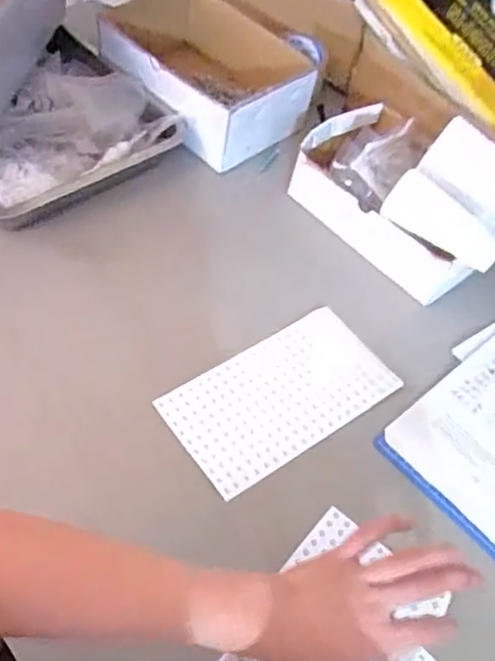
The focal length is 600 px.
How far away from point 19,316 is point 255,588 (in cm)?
49.5

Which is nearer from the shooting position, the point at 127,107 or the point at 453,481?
the point at 453,481

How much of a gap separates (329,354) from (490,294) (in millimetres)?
228

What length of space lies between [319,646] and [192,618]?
0.302ft

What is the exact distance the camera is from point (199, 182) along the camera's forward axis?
0.81 meters

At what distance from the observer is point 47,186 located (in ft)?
2.26

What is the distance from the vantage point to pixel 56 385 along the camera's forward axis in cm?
79.4

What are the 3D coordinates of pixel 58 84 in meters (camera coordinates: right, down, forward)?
(-0.239, -0.307, 0.778)

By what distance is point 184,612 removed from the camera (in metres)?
0.38

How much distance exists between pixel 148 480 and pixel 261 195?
0.42 m

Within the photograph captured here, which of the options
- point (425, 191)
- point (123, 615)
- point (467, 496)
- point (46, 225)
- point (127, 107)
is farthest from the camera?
point (127, 107)

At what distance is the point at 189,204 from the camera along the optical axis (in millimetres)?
798

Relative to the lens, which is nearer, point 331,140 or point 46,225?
point 46,225

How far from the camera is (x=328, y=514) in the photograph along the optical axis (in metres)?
0.54

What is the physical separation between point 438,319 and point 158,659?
18.82 inches

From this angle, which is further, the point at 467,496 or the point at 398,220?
the point at 398,220

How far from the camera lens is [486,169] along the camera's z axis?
0.71 metres

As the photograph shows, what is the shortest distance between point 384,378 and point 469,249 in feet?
0.53

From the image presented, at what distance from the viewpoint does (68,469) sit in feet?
2.71

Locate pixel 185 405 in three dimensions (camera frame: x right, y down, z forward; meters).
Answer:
(-0.061, 0.075, 0.589)

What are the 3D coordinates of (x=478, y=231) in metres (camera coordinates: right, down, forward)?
(0.235, -0.099, 0.651)

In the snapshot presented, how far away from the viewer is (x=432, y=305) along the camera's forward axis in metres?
0.73

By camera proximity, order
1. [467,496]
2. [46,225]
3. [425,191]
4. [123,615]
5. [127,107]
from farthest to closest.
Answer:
1. [127,107]
2. [46,225]
3. [425,191]
4. [467,496]
5. [123,615]
